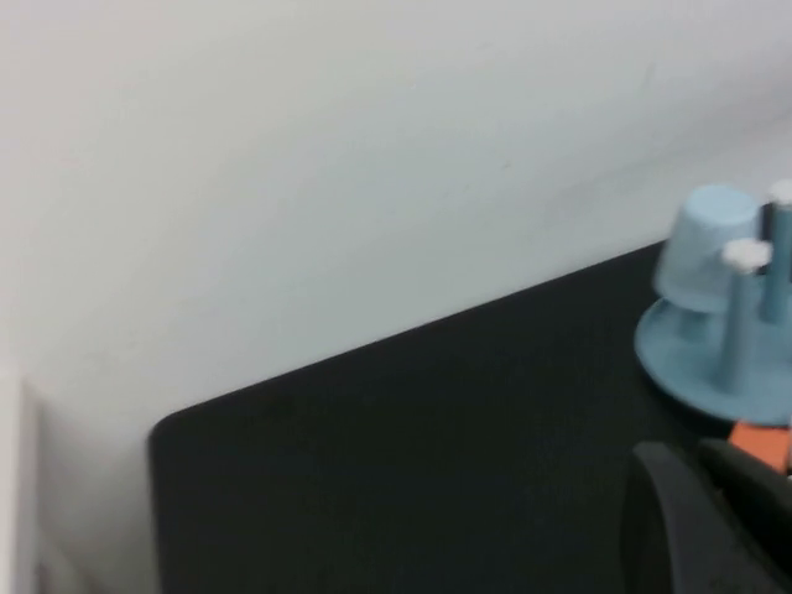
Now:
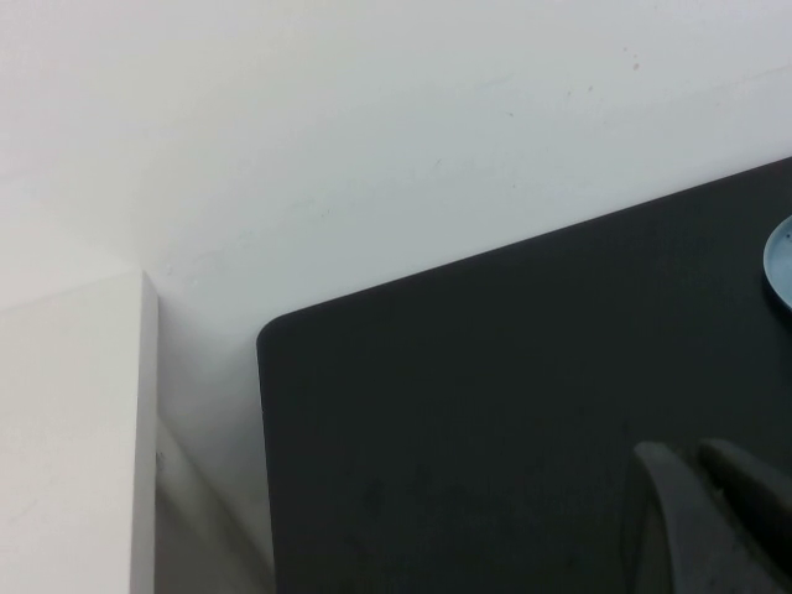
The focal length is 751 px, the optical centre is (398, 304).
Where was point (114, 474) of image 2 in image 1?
out of view
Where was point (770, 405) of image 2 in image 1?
hidden
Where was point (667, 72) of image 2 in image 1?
[543, 166]
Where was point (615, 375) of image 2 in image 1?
[510, 459]
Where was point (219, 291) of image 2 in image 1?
[107, 391]
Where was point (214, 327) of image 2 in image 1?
[102, 429]
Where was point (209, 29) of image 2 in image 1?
[91, 131]
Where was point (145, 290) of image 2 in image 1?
[24, 395]
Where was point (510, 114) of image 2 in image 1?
[399, 207]
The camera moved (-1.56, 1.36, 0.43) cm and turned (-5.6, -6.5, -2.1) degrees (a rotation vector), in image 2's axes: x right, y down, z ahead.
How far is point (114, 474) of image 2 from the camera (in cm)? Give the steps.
Match in image 1: out of view, so can't triangulate
Depth: about 48.9 cm
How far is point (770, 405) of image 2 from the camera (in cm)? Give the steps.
Match in image 1: hidden, so can't triangulate
Depth: about 52.8 cm
